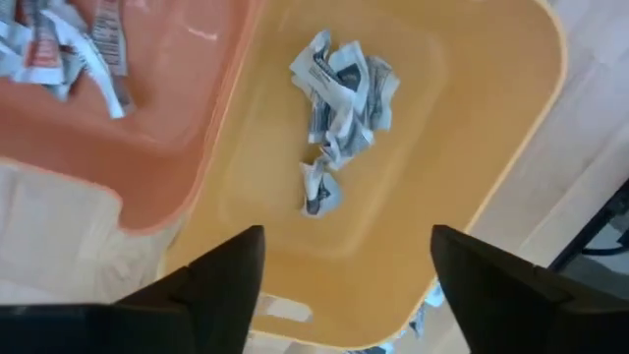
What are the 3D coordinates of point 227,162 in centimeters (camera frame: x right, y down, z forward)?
(-5.9, -1.2, 20.9)

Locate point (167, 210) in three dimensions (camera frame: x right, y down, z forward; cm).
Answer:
(-6.8, 1.4, 14.5)

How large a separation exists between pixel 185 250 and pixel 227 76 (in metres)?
0.101

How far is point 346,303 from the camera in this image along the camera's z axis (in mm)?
215

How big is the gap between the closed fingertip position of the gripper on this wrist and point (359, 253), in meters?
0.143

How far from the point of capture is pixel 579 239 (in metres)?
0.275

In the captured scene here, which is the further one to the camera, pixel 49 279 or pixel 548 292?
pixel 49 279

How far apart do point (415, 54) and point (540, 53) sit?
7.1 cm

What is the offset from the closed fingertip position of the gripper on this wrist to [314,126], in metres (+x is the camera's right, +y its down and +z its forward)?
(-0.012, -0.053, 0.089)

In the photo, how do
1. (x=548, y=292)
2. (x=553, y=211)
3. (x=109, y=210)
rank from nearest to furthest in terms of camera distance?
(x=548, y=292), (x=109, y=210), (x=553, y=211)

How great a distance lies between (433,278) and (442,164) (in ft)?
0.225

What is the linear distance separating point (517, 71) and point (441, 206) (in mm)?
80

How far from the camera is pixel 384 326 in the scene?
0.191 m

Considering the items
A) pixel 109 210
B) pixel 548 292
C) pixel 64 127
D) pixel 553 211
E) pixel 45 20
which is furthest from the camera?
pixel 553 211

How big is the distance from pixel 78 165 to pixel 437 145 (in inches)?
8.29

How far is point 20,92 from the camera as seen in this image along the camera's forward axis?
0.586 ft

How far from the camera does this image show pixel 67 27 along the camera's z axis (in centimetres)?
16.2

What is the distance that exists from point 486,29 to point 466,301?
14.6 cm

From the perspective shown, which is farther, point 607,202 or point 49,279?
point 607,202

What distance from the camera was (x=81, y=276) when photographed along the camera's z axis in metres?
0.234

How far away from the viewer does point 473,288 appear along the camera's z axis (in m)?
0.081

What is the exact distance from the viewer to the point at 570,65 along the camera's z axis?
0.212 meters

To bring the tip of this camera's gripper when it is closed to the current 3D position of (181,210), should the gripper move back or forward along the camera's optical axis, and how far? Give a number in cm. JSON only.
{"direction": "forward", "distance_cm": 3.1}

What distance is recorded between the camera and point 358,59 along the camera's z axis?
0.182 metres

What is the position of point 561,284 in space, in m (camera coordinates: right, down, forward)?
(0.050, 0.021, 0.064)

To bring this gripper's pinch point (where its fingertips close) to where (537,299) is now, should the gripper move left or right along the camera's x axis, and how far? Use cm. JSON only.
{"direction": "right", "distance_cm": 3.2}
